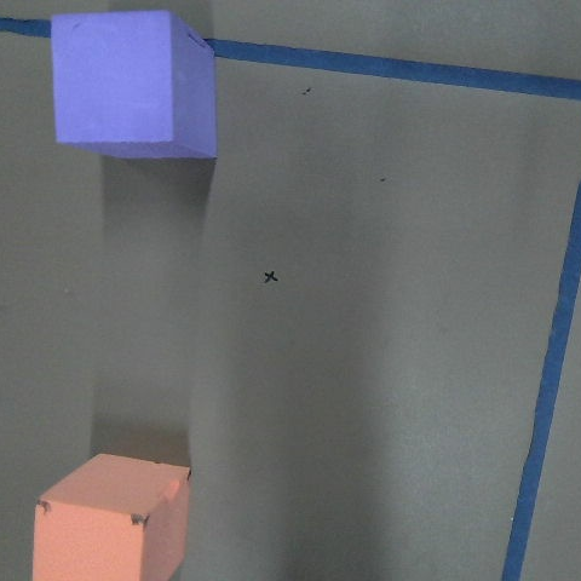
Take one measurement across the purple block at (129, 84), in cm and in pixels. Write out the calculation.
Physical size ~ 8.0 cm
Opposite edges: (53, 86), (214, 83)
Apparent size = sqrt((214 - 53)**2 + (86 - 83)**2) = 161 px
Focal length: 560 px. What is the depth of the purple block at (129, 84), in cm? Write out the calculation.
Distance = focal length * physical size / apparent size = 560 * 8.0 / 161 = 27.8 cm
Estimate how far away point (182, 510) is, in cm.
33.5
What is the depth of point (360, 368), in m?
0.32
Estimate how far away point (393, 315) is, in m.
0.32
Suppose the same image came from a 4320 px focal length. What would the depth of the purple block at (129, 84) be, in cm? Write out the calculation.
Distance = focal length * physical size / apparent size = 4320 * 8.0 / 161 = 214.7 cm
